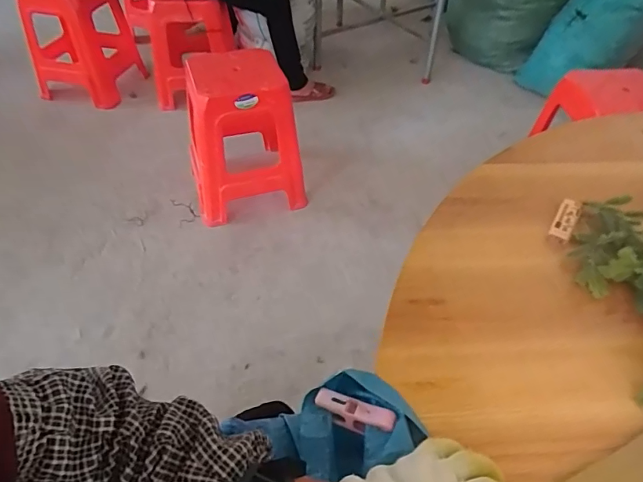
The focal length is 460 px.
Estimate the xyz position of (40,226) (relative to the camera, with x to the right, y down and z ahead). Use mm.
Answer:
(-973, -49, 1595)

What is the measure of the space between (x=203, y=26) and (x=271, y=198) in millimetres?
802

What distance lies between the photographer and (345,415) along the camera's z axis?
0.40 meters

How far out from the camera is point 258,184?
1504 mm

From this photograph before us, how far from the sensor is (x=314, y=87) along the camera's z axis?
82.34 inches

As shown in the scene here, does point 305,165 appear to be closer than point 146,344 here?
No

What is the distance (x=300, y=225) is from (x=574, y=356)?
3.831 feet

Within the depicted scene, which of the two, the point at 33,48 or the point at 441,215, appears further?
the point at 33,48

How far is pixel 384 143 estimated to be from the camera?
1953 mm

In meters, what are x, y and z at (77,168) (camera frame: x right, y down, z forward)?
(-0.917, -0.272, 1.732)

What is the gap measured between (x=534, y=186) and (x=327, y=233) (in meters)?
0.96

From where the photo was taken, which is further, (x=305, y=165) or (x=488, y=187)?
(x=305, y=165)

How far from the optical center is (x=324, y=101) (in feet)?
6.84

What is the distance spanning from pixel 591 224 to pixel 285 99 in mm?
992

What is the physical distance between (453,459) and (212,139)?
3.983 ft

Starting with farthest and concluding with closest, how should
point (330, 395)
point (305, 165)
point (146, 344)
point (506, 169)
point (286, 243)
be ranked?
1. point (305, 165)
2. point (286, 243)
3. point (146, 344)
4. point (506, 169)
5. point (330, 395)

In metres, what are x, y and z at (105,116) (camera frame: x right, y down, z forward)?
(-0.849, -0.488, 1.806)

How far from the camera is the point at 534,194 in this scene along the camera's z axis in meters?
0.60

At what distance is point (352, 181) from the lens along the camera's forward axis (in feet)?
5.89

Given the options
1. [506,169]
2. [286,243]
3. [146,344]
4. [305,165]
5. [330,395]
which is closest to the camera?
[330,395]

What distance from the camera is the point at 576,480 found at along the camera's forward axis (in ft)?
1.16

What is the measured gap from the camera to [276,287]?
4.451 feet

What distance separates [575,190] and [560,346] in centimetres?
24.7
